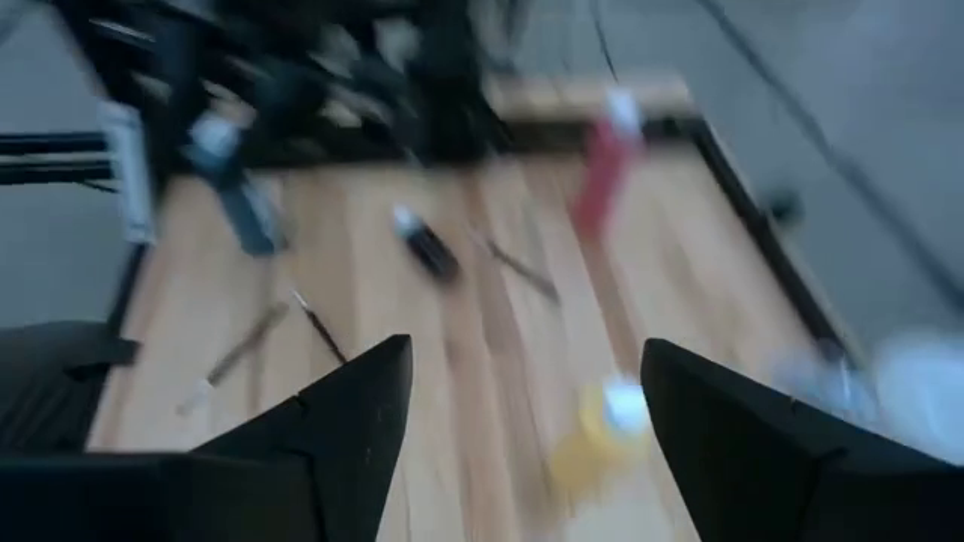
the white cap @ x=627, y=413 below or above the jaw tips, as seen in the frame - below
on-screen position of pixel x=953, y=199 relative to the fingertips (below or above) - above
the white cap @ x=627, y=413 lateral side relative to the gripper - right
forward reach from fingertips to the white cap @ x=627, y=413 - 16 centimetres
